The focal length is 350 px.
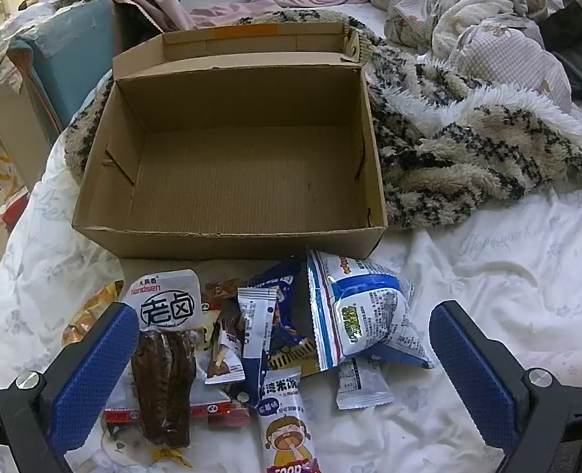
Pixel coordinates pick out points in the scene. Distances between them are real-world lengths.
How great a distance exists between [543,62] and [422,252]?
18.84 inches

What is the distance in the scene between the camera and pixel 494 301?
0.296 metres

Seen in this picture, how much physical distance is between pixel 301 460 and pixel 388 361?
107 millimetres

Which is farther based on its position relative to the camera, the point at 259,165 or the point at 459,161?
the point at 259,165

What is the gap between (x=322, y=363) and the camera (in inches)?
9.08

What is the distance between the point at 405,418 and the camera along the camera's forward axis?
23.8 centimetres

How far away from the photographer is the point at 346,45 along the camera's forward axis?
1.476ft

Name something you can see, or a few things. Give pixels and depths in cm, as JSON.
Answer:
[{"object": "snack packets", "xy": [265, 340], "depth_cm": 25.3}, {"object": "bedsheet", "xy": [528, 282], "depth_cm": 29.9}, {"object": "empty cardboard box", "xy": [235, 166], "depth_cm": 41.2}]

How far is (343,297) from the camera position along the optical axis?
256mm

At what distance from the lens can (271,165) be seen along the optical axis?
1.349ft

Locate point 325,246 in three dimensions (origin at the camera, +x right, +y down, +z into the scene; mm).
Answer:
(29, 8, 303)

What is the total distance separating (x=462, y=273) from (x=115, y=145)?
39.8cm

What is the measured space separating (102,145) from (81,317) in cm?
18.4

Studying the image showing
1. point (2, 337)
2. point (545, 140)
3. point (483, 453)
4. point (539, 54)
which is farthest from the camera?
point (539, 54)

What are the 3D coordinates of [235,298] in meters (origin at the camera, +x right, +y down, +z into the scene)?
(-0.046, 0.052, 0.288)

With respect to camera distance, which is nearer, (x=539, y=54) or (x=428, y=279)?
(x=428, y=279)

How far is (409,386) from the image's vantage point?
0.837ft

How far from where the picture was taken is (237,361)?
24.3cm
